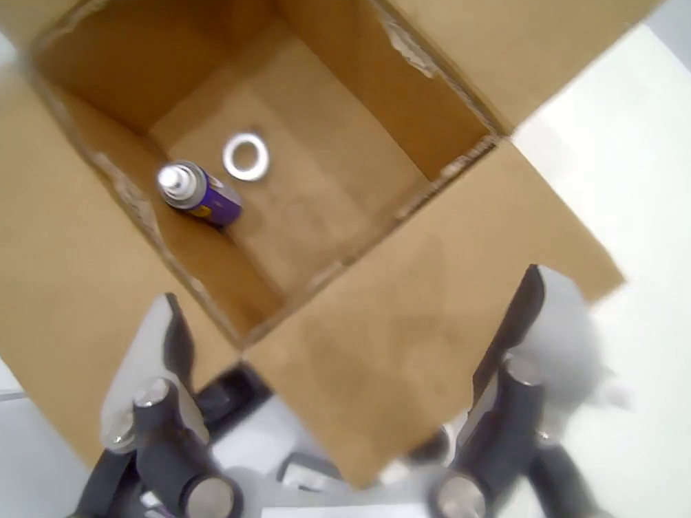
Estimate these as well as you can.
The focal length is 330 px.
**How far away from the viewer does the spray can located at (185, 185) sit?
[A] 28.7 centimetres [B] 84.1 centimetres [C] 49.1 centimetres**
A

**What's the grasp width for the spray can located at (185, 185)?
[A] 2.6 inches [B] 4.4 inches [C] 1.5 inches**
C

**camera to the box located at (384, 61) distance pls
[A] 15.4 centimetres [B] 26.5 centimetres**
B

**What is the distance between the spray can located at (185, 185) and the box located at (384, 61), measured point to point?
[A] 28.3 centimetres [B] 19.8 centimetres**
B

